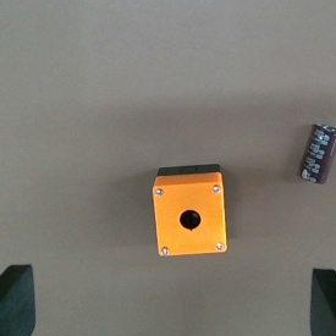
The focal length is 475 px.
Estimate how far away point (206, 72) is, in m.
0.52
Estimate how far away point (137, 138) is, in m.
0.53
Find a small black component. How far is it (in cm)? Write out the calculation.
Position in the image: (321, 153)
Edges: (311, 181), (328, 126)
Size in pixels = √((328 − 311)² + (181 − 126)²) = 58 px
Real size ≈ 6.3 cm
Depth = focal length × real size / size in pixels = 475 × 6.3 / 58 = 51.6 cm
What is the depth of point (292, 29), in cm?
51.2
